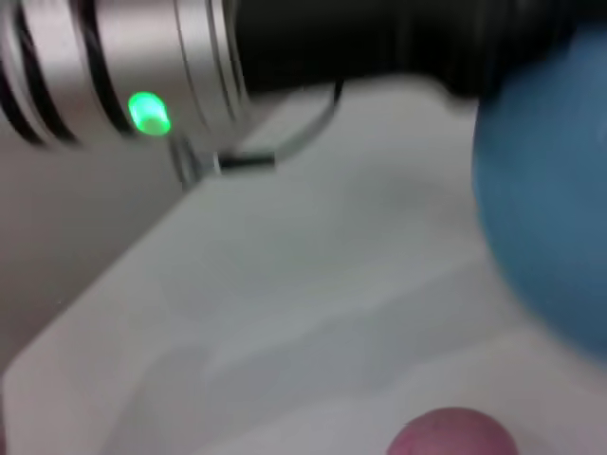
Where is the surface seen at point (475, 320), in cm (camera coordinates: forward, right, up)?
(34.2, 9.8, -5.5)

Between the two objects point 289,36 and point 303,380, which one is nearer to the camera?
point 289,36

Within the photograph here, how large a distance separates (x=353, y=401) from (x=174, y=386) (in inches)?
6.72

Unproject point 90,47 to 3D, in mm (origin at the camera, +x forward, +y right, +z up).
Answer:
(199, -75, 62)

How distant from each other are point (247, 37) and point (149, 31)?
1.33 inches

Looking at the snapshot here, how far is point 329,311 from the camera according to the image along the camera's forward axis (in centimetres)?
41.8

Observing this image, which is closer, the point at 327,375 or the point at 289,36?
the point at 289,36

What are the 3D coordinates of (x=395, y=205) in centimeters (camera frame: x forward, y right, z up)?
(46.1, 6.8, 1.9)

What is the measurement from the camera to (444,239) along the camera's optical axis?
40.3 centimetres

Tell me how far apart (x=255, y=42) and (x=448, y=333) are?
0.219 meters

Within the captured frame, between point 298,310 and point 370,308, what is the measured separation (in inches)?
2.59

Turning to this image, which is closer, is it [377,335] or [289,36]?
[289,36]

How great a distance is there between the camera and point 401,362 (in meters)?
0.352

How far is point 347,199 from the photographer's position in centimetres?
50.3

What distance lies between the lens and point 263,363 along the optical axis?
419 mm

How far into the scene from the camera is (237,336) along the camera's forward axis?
1.500 feet

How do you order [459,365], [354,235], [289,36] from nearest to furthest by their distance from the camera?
1. [289,36]
2. [459,365]
3. [354,235]

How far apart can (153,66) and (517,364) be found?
0.236m

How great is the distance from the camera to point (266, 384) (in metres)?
0.403

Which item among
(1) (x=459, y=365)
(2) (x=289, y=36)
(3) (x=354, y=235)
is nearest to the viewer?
(2) (x=289, y=36)

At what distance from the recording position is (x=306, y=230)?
50.5 cm

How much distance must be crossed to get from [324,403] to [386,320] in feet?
0.218

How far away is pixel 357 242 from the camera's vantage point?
45.5 cm
